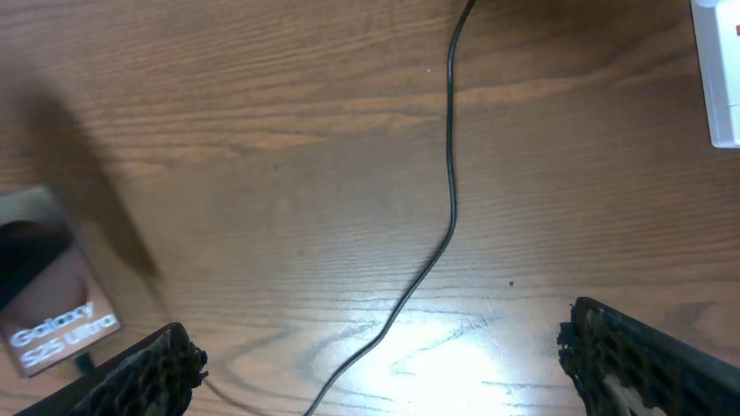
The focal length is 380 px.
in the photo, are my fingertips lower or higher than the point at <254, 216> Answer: lower
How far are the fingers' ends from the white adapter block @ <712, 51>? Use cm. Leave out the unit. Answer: 34.0
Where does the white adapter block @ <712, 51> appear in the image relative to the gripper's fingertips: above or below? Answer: above
